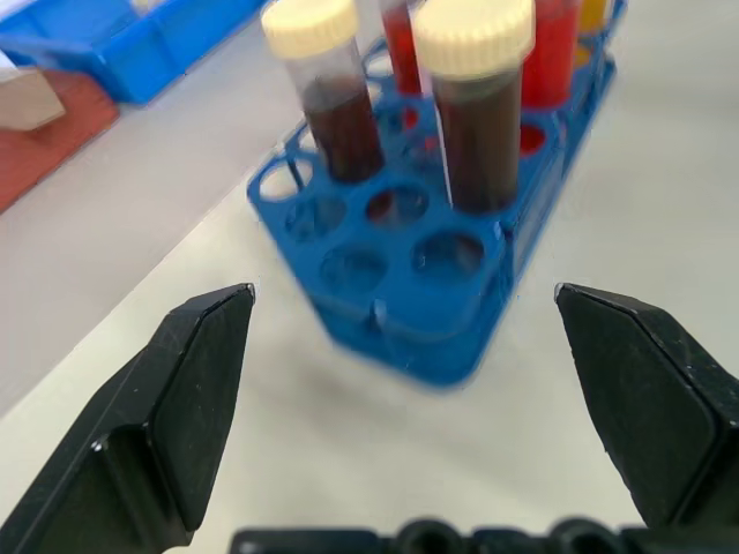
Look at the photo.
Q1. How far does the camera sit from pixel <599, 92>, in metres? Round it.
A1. 0.27

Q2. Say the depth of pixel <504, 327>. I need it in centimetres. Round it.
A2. 19

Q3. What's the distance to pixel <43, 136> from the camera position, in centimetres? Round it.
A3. 36

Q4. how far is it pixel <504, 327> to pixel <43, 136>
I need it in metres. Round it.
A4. 0.38

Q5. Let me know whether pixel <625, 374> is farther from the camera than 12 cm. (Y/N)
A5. N.

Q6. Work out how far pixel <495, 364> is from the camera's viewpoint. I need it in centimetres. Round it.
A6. 18

